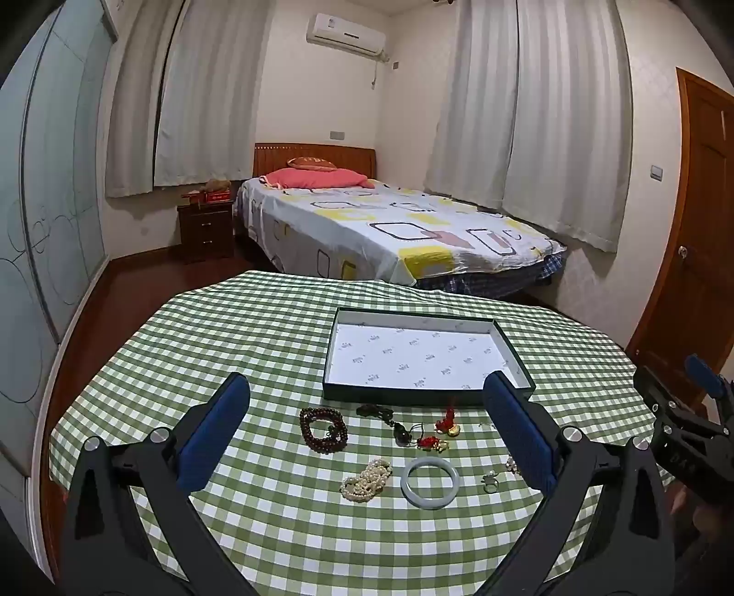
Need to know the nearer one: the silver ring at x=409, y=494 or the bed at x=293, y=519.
Comparing the silver ring at x=409, y=494 and the bed at x=293, y=519, the smaller distance from the camera belongs to the bed.

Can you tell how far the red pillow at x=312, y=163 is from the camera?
The depth at the red pillow at x=312, y=163 is 223.4 centimetres.

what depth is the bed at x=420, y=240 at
Seen from the camera, the bed at x=420, y=240 lies at a depth of 94.1 centimetres.

